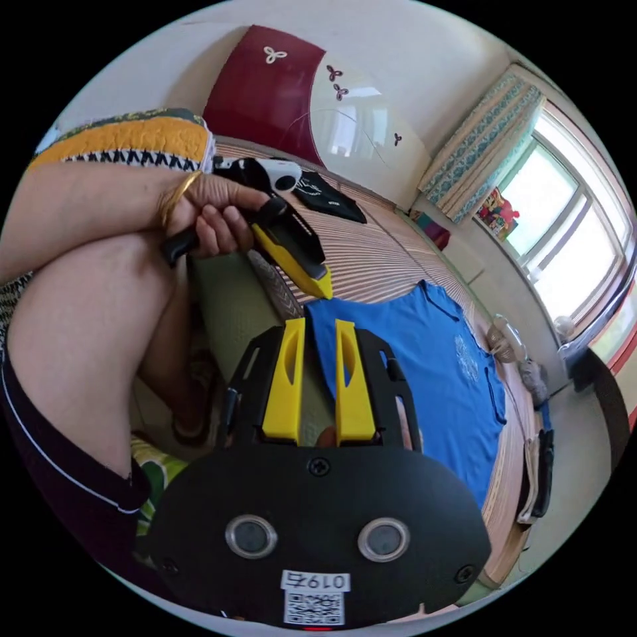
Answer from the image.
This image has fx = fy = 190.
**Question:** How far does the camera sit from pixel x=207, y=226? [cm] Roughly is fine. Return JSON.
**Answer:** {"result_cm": 17}

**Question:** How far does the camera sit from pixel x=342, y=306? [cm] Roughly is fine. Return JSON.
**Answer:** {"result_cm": 34}

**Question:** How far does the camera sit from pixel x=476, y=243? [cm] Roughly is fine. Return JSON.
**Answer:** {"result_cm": 150}

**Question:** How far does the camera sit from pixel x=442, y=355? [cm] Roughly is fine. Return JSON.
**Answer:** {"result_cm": 44}

